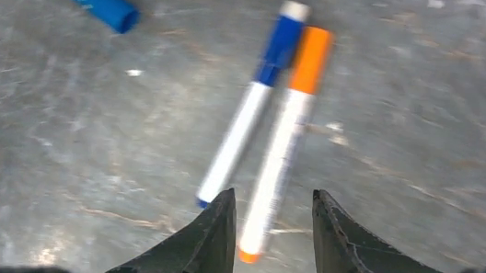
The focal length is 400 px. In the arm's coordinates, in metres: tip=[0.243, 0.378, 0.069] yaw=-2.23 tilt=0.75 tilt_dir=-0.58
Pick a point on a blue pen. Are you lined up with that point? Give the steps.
Blue pen: pixel (245, 119)
Spot straight below the gripper: (283, 171)
Offset right in the picture ≈ -0.019 m
Offset up in the picture ≈ 0.026 m
Picture right, in the arm's axes = (cos(yaw), sin(yaw)) = (cos(-2.23), sin(-2.23)) = (-0.612, -0.790)
Picture up, in the arm's axes = (-sin(yaw), cos(yaw)) = (0.790, -0.612)
Move = offset right · picture right + offset up · picture up = -0.019 · (-0.612, -0.790) + 0.026 · (0.790, -0.612) = (0.032, -0.001) m
New position = tip + move = (0.243, 0.378) + (0.032, -0.001) = (0.275, 0.377) m
Distance to move = √(0.032² + (-0.001)²) = 0.032 m
Lined up (within 0.02 m)? 0.032 ≥ 0.02, so no
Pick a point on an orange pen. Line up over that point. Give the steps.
Orange pen: pixel (286, 138)
Spot straight below the gripper: (283, 171)
Offset right in the picture ≈ 0.002 m
Offset up in the picture ≈ 0.018 m
Picture right, in the arm's axes = (cos(yaw), sin(yaw)) = (cos(-2.23), sin(-2.23)) = (-0.612, -0.790)
Picture up, in the arm's axes = (-sin(yaw), cos(yaw)) = (0.790, -0.612)
Move = offset right · picture right + offset up · picture up = 0.002 · (-0.612, -0.790) + 0.018 · (0.790, -0.612) = (0.013, -0.013) m
New position = tip + move = (0.243, 0.378) + (0.013, -0.013) = (0.256, 0.365) m
Distance to move = √(0.013² + (-0.013)²) = 0.018 m
Lined up before the move (within 0.02 m)? 0.018 < 0.02, so yes
